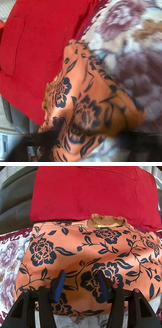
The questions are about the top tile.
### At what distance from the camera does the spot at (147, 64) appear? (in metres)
0.087 m

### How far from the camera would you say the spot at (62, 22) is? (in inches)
11.7 in

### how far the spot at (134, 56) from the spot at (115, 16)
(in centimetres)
11.9 cm

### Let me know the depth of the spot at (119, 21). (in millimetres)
140 mm

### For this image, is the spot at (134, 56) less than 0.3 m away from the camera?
yep

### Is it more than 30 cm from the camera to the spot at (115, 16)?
nope

